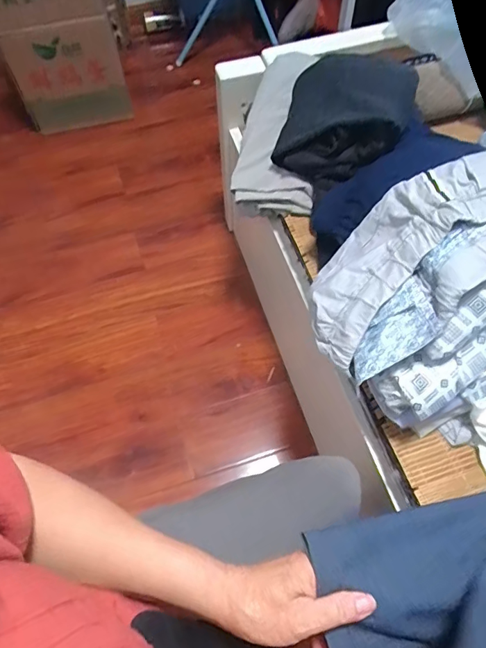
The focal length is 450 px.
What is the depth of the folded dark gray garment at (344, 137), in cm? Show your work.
Opposite edges: (396, 60), (289, 173)
Actual size ≈ 27.4 cm
Size in pixels = √((396 − 289)² + (173 − 60)²) = 156 px
Depth = focal length × actual size ÷ size in pixels = 450 × 27.4 ÷ 156 = 79.0 cm
